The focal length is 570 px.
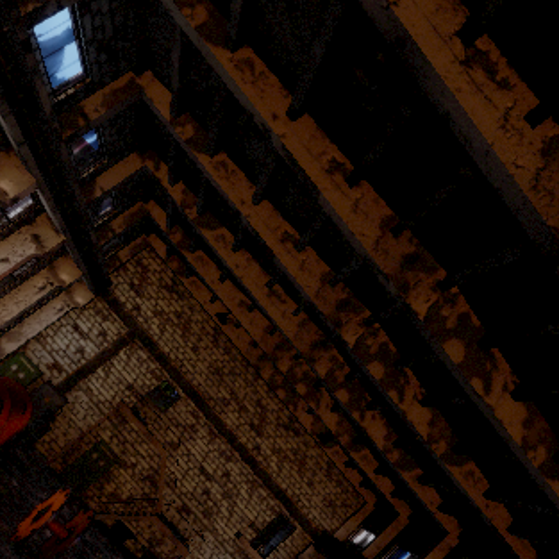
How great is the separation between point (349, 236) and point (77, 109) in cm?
827

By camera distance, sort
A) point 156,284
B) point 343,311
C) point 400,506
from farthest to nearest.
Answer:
1. point 156,284
2. point 400,506
3. point 343,311

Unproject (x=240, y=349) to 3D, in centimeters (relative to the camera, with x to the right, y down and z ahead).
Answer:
(-192, 358, 2866)

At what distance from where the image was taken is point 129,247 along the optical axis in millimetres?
28838

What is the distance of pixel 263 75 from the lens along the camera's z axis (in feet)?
39.9

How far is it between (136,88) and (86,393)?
15.7 m

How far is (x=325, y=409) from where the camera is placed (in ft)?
80.1

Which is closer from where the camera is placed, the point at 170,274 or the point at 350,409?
the point at 350,409

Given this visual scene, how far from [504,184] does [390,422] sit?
1394 cm

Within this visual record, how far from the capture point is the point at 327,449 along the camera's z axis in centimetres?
2826

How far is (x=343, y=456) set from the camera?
28.3 m

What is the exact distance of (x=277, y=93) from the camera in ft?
39.8

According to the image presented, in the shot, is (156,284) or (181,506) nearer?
(181,506)

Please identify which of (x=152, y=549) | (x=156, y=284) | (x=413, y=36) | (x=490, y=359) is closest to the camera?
(x=413, y=36)

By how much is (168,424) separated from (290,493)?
23.1 feet

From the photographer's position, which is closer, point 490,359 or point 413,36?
point 413,36

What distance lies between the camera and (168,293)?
1144 inches

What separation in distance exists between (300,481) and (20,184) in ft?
63.4

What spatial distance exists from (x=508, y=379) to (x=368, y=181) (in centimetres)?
507

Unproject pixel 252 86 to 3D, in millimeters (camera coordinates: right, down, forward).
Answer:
(-465, -3603, 12057)

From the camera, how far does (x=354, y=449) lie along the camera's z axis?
24216 millimetres

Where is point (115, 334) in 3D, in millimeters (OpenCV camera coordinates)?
(-7807, 2800, 28049)

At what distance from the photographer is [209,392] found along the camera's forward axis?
28.2 m
